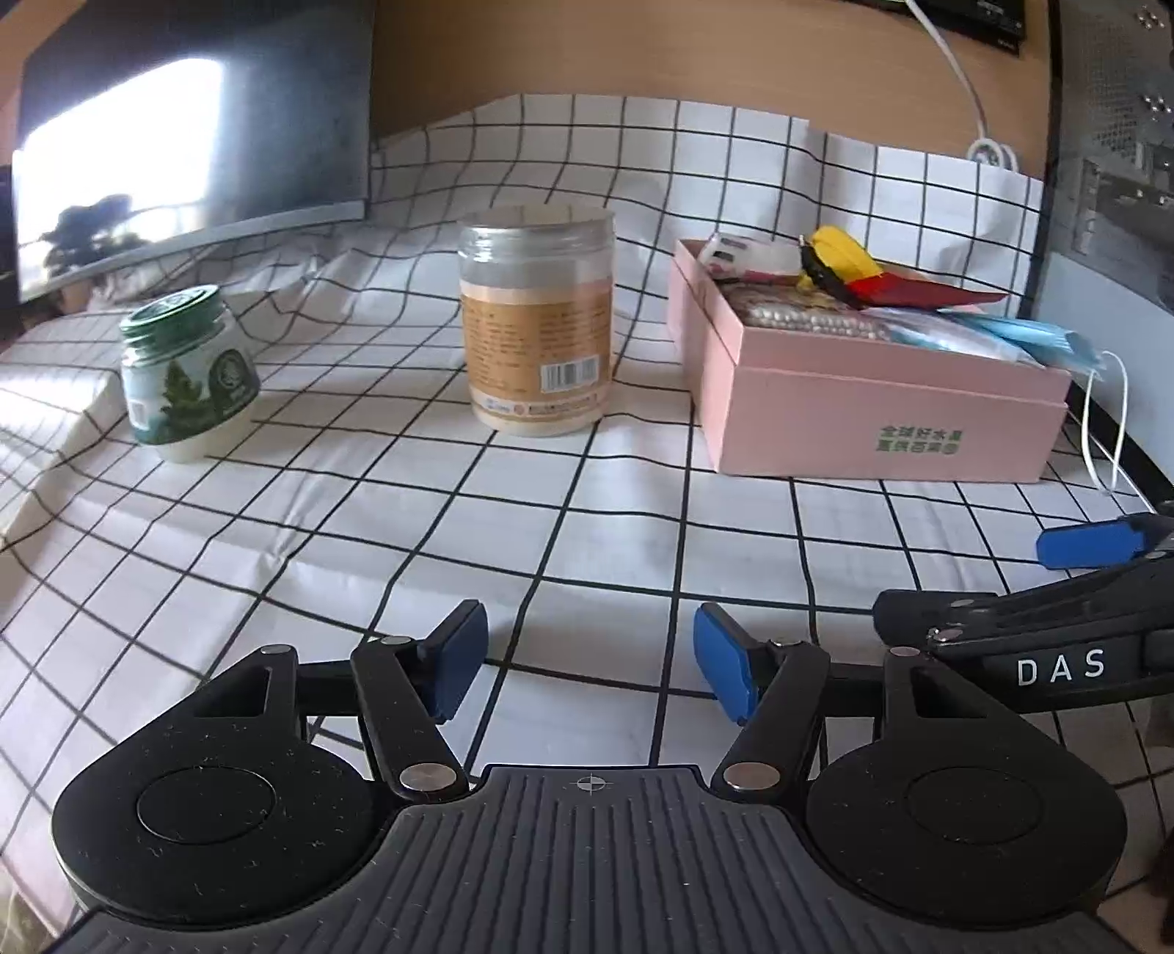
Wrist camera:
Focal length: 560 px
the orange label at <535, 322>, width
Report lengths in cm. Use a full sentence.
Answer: Measured across, the orange label at <535, 322> comes to 7.0 centimetres.
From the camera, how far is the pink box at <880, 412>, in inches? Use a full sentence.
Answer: Along the camera's viewing axis, the pink box at <880, 412> is 8.9 inches out.
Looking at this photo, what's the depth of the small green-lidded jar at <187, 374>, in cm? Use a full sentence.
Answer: The depth of the small green-lidded jar at <187, 374> is 22.2 centimetres.
